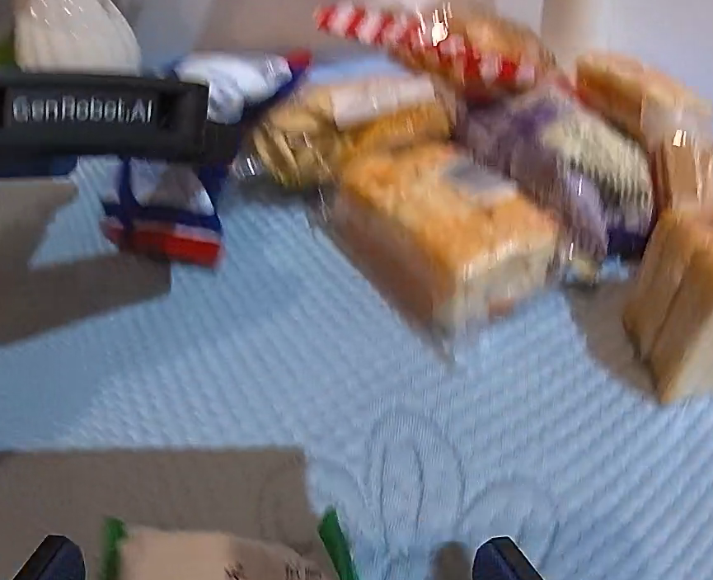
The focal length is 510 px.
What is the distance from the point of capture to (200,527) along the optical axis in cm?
12.3

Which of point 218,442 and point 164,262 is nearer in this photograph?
point 218,442

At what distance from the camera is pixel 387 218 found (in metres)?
0.174

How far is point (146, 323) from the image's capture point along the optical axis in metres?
0.173

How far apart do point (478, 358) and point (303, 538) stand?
7.9 cm

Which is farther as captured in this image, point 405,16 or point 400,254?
point 405,16

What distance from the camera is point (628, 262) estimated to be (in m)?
0.191

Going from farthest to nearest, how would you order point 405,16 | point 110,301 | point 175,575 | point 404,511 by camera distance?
1. point 405,16
2. point 110,301
3. point 404,511
4. point 175,575

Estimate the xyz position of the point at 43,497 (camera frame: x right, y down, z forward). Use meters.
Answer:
(-0.098, 0.062, 0.126)

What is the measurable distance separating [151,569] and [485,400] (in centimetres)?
10.7

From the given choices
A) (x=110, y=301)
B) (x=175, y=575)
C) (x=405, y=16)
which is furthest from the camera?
(x=405, y=16)

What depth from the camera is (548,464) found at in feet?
0.444

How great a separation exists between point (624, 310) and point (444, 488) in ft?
0.331

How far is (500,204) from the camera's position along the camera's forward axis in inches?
6.55

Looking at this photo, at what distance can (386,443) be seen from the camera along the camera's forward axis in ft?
0.463

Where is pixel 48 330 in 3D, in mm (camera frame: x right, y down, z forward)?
(-120, 11, 172)

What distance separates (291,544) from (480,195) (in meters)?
0.127

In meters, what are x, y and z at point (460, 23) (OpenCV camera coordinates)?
(0.050, -0.122, 0.205)

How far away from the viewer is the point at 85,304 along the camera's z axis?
0.180m

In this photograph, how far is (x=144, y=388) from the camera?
15.4cm

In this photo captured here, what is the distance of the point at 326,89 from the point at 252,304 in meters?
0.089

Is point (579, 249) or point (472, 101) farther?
point (472, 101)

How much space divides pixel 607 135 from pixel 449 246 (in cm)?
8.6
